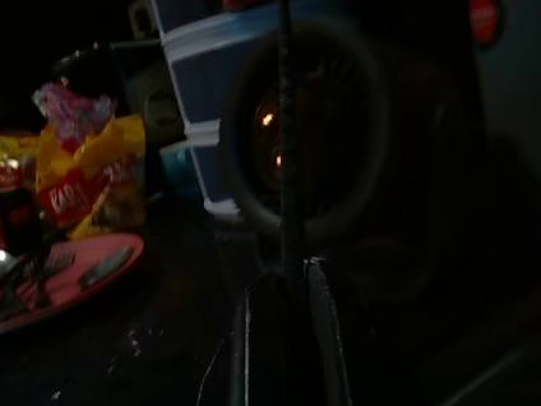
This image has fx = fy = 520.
**Question:** How far is pixel (225, 234) to pixel (79, 137), in inches? Leave out the unit.
**Answer:** 10.5

**Question:** Distance, pixel (190, 21) to pixel (58, 164), in inches? Leave out the unit.
**Answer:** 10.6

**Question:** what depth is pixel (79, 137) at
[inches] Leave out the unit.
**Answer:** 26.7

